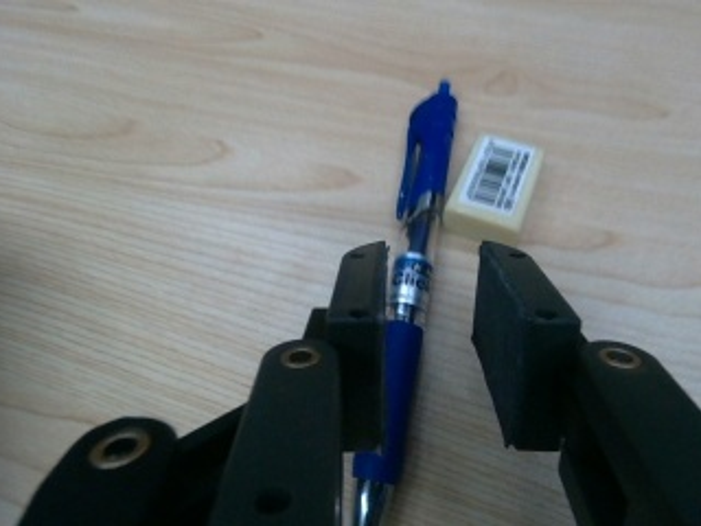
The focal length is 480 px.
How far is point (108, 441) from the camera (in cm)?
5.9
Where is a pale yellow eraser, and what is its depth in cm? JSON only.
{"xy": [493, 191], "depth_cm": 13.9}
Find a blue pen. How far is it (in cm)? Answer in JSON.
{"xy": [377, 465], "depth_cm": 9.5}
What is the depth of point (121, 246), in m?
0.15
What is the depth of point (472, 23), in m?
0.20
